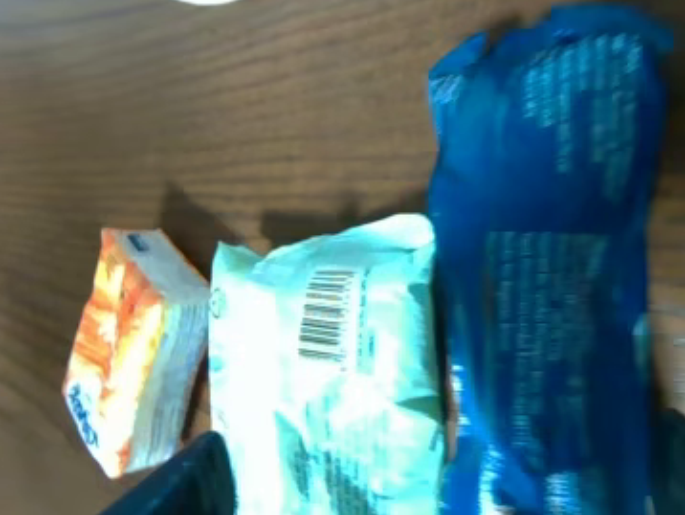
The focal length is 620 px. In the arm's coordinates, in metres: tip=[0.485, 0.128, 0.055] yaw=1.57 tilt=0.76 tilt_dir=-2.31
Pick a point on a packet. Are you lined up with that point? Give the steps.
Packet: pixel (550, 98)
Spot straight below the gripper: (490, 447)
Offset right in the picture ≈ 0.011 m
Offset up in the picture ≈ 0.063 m
Picture right, in the arm's axes = (cos(yaw), sin(yaw)) = (cos(1.57), sin(1.57)) = (0.001, 1.000)
Picture up, in the arm's axes = (-sin(yaw), cos(yaw)) = (-1.000, 0.001)
Move = offset right * picture right + offset up * picture up = 0.011 * (0.001, 1.000) + 0.063 * (-1.000, 0.001) = (-0.063, 0.011) m
Goal = tip + move = (0.485, 0.128) + (-0.063, 0.011) = (0.422, 0.139) m
Distance to move = sqrt((-0.063)^2 + 0.011^2) = 0.064 m
Lined up (within 0.02 m)? 0.064 >= 0.02, so no
